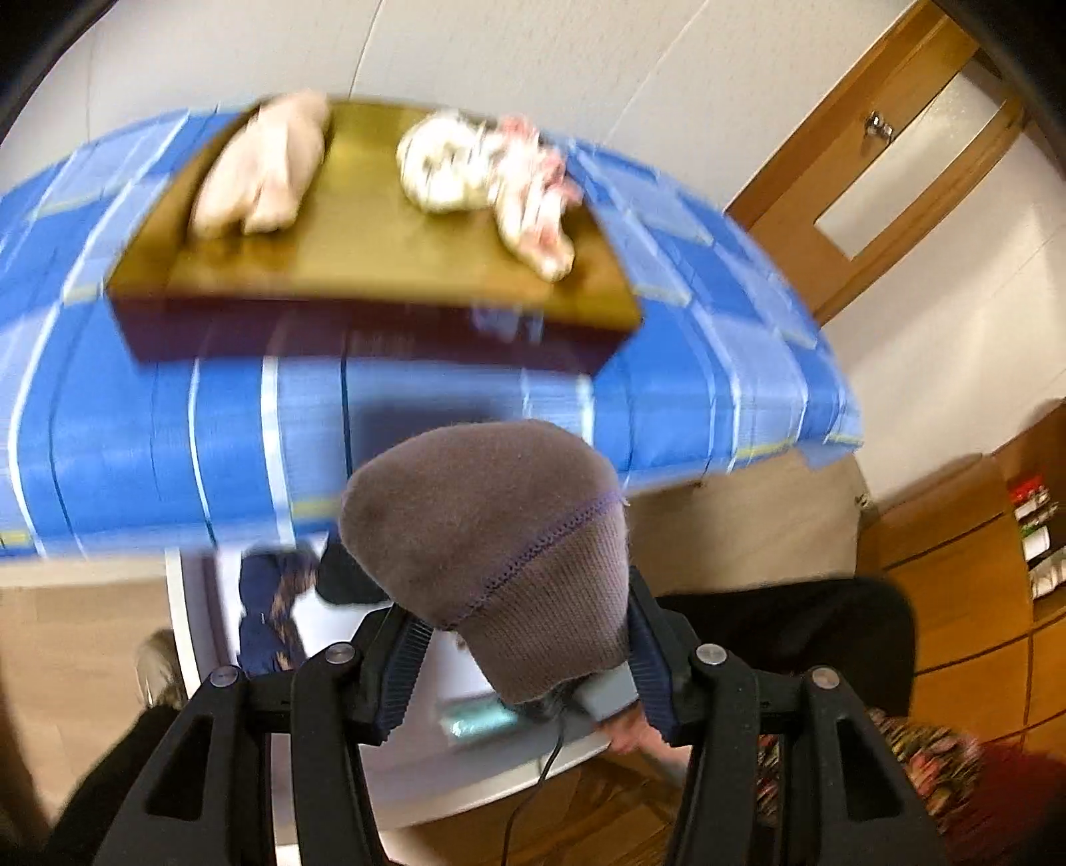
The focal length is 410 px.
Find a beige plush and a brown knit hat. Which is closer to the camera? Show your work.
Beige plush: pixel (267, 166), depth ≈ 16.1 cm
Brown knit hat: pixel (494, 527), depth ≈ 8.4 cm
Depths: 8.4 < 16.1
Closer to the camera: brown knit hat
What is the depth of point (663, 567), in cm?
69.3
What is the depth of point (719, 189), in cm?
59.6
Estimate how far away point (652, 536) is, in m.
0.708
